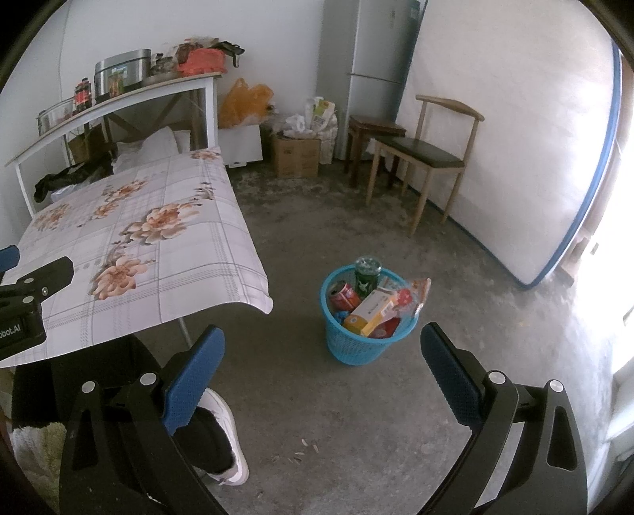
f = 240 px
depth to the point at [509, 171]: 0.910 metres
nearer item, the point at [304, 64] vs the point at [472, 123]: the point at [472, 123]
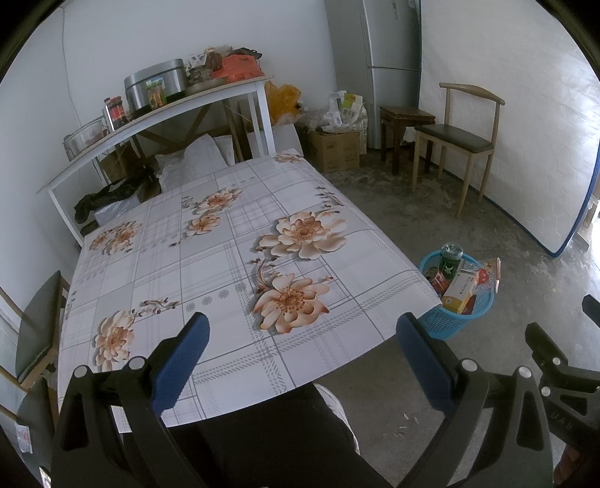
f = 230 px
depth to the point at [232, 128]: 1.375 metres
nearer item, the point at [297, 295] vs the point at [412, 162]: the point at [297, 295]
